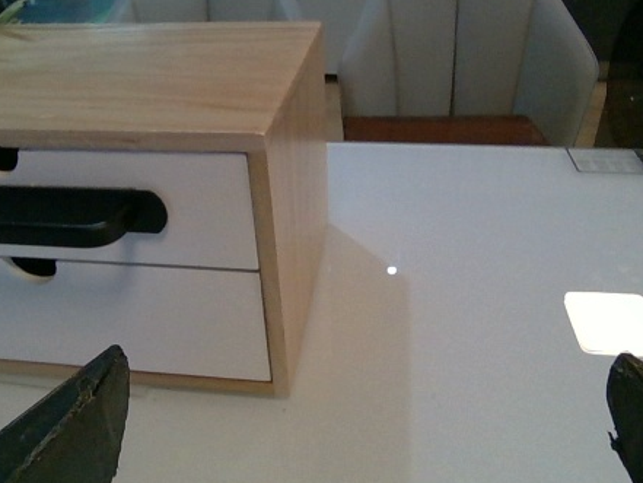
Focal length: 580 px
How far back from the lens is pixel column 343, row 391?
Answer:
Around 444 mm
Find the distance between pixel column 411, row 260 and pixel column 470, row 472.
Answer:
Around 244 mm
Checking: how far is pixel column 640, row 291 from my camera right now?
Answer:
Around 547 mm
